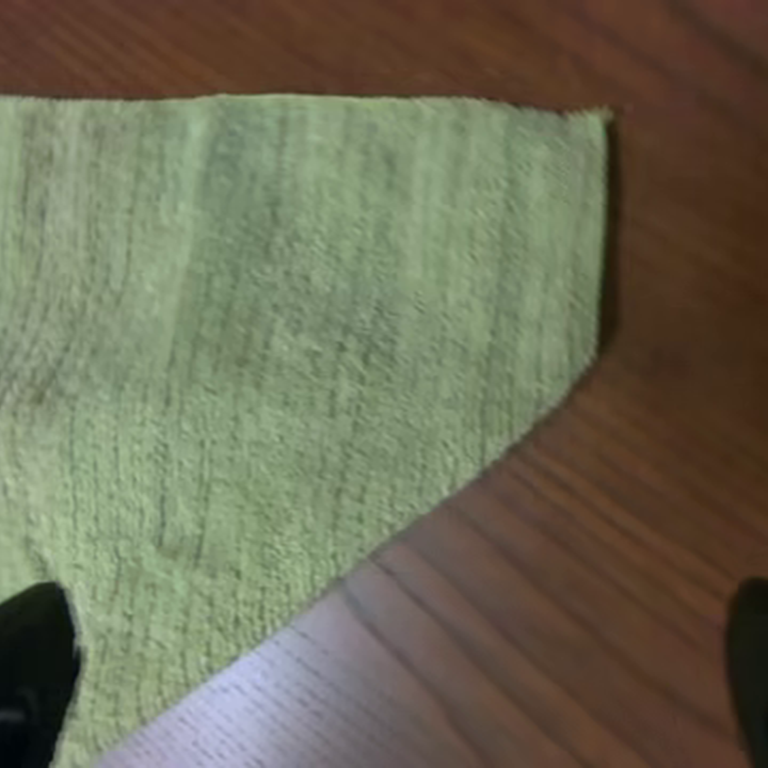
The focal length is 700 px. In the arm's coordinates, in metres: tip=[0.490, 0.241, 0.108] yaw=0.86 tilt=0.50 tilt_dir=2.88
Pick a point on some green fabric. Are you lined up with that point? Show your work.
Green fabric: at (186, 327)
Going straight down, the gripper lands at: (481, 504)
Error right in the image ≈ -0.097 m
Error up in the image ≈ 0.054 m
Image right, in the arm's axes = (cos(yaw), sin(yaw)) = (cos(0.86), sin(0.86)) = (0.652, 0.758)
Image up, in the arm's axes = (-sin(yaw), cos(yaw)) = (-0.758, 0.652)
Move = error right × image right + error up × image up = -0.097 × (0.652, 0.758) + 0.054 × (-0.758, 0.652) = (-0.104, -0.038) m
New position = tip + move = (0.490, 0.241) + (-0.104, -0.038) = (0.386, 0.203) m
Length of the move = √((-0.104)² + (-0.038)²) = 0.111 m
Lined up (within 0.02 m)? 0.111 ≥ 0.02, so no
